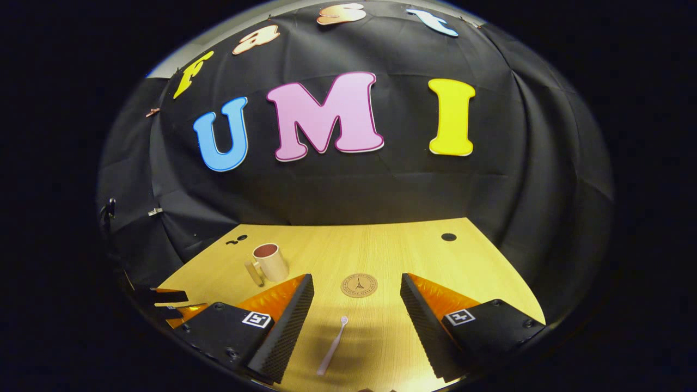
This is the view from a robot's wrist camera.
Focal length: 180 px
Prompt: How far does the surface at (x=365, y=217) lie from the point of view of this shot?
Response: Around 65.7 centimeters.

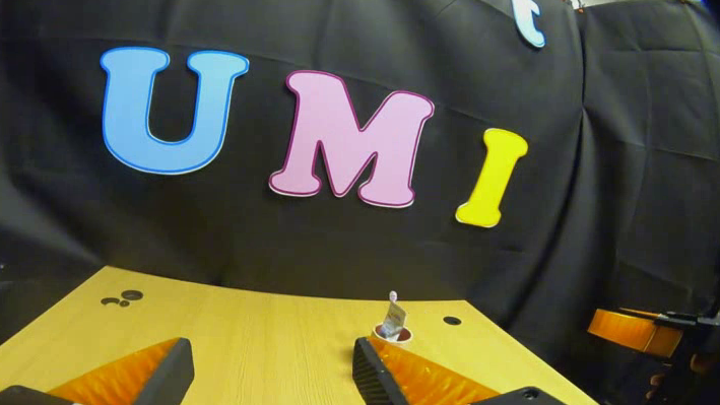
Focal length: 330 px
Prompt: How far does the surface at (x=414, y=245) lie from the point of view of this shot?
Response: Around 85.2 centimeters.

